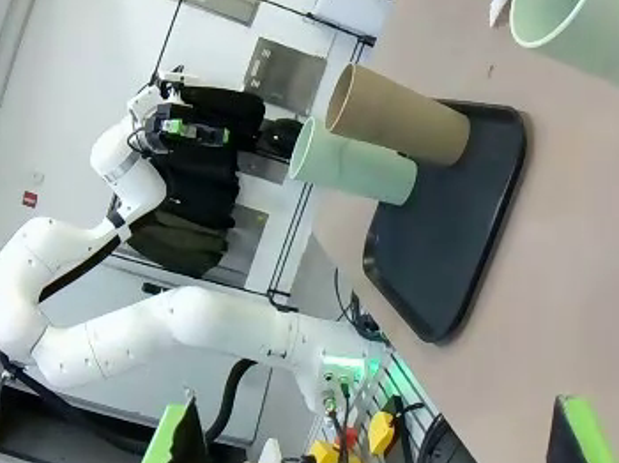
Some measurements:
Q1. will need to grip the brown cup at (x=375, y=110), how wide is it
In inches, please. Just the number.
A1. 3

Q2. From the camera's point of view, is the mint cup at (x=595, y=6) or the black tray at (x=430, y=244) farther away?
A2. black tray

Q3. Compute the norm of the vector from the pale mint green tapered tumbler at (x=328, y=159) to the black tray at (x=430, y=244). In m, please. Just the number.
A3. 0.17

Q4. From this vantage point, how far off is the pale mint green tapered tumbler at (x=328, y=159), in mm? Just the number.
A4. 809

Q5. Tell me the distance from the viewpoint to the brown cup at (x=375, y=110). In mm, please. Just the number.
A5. 692

